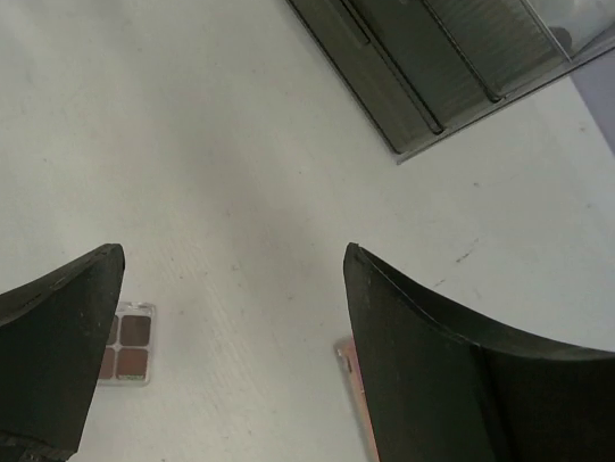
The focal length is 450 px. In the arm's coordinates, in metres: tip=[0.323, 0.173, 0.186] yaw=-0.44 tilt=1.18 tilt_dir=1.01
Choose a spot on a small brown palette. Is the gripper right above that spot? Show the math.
Small brown palette: pixel (129, 345)
Going straight down, the gripper lands at: (171, 295)
Error right in the picture ≈ -0.026 m
Error up in the picture ≈ -0.033 m
Picture right, in the arm's axes = (cos(yaw), sin(yaw)) = (cos(-0.44), sin(-0.44)) = (0.905, -0.426)
Picture up, in the arm's axes = (-sin(yaw), cos(yaw)) = (0.426, 0.905)
Move = error right × picture right + error up × picture up = -0.026 × (0.905, -0.426) + (-0.033) × (0.426, 0.905) = (-0.038, -0.019) m
New position = tip + move = (0.323, 0.173) + (-0.038, -0.019) = (0.285, 0.154) m
Distance to move = √((-0.038)² + (-0.019)²) = 0.042 m
Lined up (within 0.02 m)? 0.042 ≥ 0.02, so no
